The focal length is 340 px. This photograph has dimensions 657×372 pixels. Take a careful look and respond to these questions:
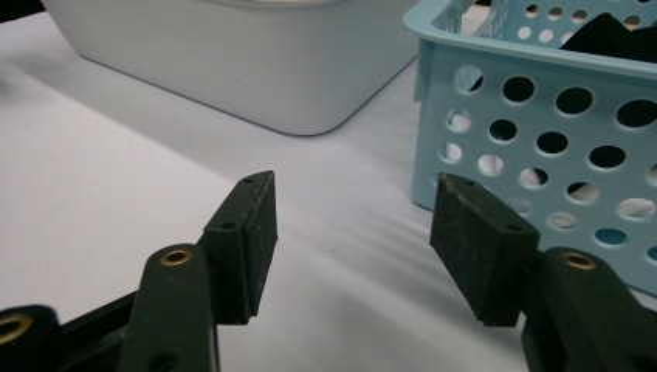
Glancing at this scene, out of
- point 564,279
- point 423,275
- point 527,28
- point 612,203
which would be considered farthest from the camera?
point 527,28

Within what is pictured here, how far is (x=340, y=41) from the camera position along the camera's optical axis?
17.0cm

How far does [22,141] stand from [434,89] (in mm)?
253

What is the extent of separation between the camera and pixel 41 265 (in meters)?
0.15

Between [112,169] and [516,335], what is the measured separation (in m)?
0.21

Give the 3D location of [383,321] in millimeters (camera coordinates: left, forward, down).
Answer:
(-21, 124, 50)

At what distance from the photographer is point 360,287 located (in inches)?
5.27

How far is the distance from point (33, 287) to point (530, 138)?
202 millimetres

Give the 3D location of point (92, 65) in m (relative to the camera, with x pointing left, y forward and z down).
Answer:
(0.206, 0.292, -0.105)

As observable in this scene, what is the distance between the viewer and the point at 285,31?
15.5cm

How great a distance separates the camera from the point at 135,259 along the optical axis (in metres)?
0.15

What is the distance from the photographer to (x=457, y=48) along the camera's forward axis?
0.10 m

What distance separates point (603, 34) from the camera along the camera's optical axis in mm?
157

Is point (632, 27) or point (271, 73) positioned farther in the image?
point (632, 27)

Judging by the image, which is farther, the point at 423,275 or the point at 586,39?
the point at 586,39

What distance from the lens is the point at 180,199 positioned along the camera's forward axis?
0.17 m

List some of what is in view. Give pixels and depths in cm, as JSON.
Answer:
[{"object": "basket", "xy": [543, 117], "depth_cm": 10.4}]

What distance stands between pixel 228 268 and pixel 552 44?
0.29 m
